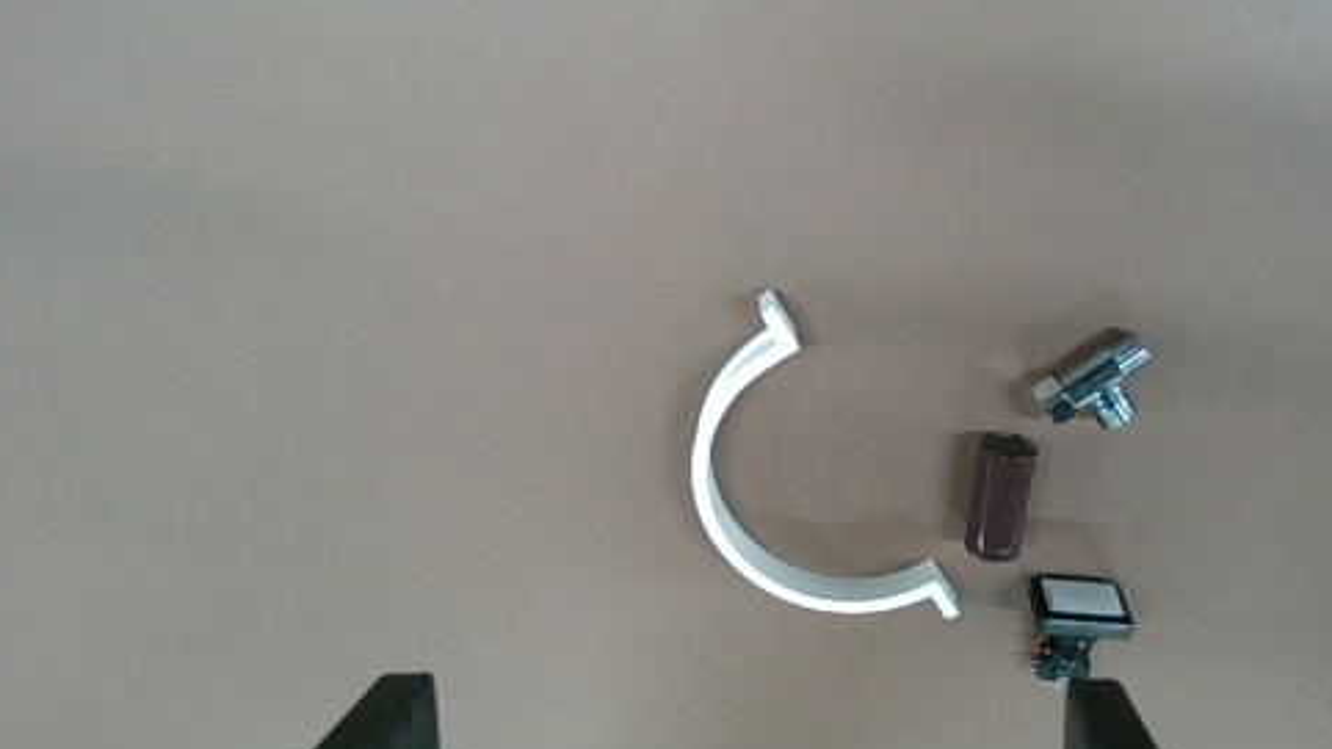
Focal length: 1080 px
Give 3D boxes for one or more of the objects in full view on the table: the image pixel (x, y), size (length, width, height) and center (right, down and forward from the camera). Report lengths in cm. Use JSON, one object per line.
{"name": "metal pipe fitting", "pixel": [1092, 385], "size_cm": [4.9, 4.5, 2.1], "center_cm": [20.8, 0.0, 51.1]}
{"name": "dark brown cylinder", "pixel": [1004, 462], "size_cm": [6.1, 2.8, 2.3], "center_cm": [17.0, 6.1, 53.9]}

